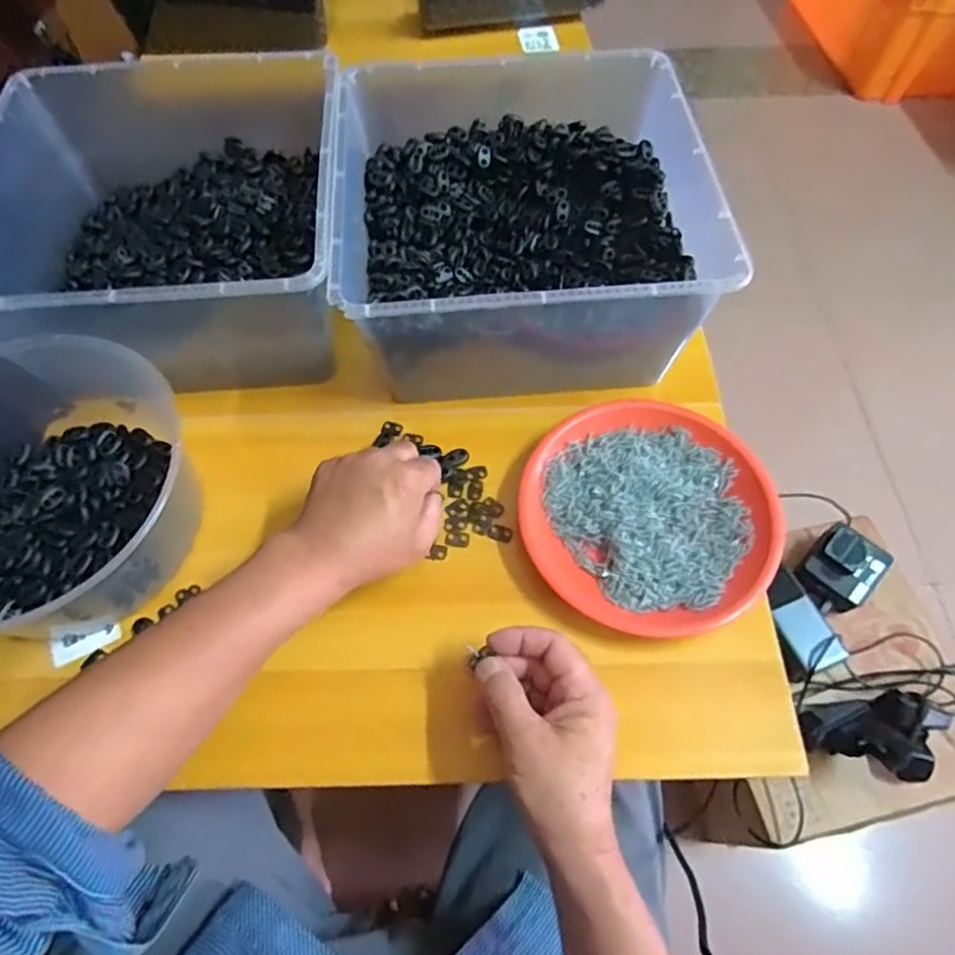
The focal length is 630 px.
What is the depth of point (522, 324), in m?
0.50
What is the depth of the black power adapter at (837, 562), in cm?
74.2
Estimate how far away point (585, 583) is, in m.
0.48
